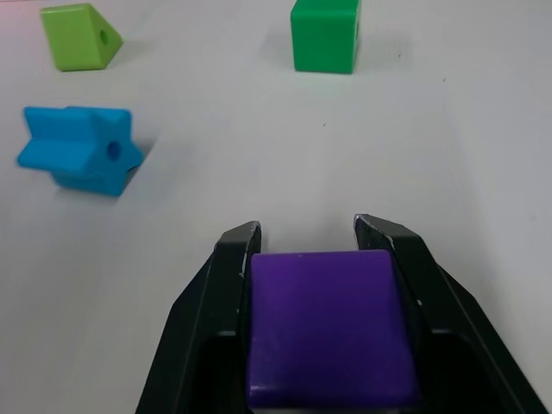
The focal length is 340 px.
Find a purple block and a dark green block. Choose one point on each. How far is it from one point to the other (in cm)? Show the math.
Purple block: pixel (330, 348), depth ≈ 6.1 cm
Dark green block: pixel (324, 25), depth ≈ 14.4 cm
Offset in the image plane ≈ 10.4 cm
Depth offset = 14.4 - 6.1 = 8.3 cm
Straight-line distance = sqrt(offset in the image plane^2 + depth offset^2) = sqrt(10.4^2 + 8.3^2) = 13.3 cm
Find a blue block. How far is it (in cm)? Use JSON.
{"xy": [89, 153], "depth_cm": 11.1}
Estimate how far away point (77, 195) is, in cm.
13.1
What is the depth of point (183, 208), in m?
0.122
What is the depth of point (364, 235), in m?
0.095
